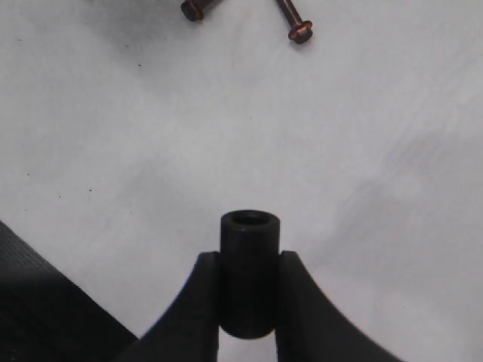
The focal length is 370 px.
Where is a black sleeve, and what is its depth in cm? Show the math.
Location: (250, 264)
Edges: (249, 210), (249, 338)
Span in pixels = 338 − 210 = 128 px
True span ≈ 3.8 cm
Distance from the camera = focal length × true span ÷ span in pixels = 370 × 3.8 ÷ 128 = 11.0 cm
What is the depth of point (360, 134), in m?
0.30
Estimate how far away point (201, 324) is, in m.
0.08
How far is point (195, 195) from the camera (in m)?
0.29
